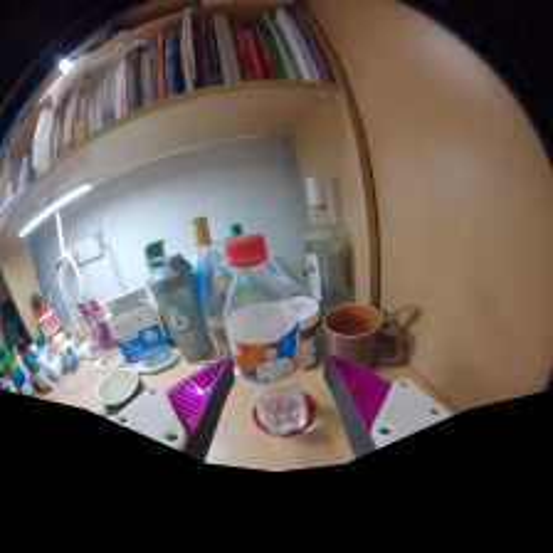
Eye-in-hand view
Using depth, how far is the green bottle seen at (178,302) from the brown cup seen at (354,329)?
33.7 cm
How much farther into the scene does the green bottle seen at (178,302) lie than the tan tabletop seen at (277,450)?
15.0 cm
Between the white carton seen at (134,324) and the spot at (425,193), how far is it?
60.1 cm
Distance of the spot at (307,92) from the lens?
24.6 cm
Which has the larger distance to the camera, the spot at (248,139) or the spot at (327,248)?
The spot at (248,139)
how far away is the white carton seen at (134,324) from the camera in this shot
41.1 cm
